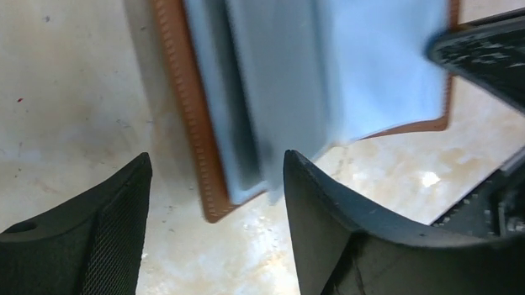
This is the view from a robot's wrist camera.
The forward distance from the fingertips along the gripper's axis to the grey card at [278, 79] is 0.04 meters.
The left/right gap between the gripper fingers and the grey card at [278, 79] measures 0.03 meters right.
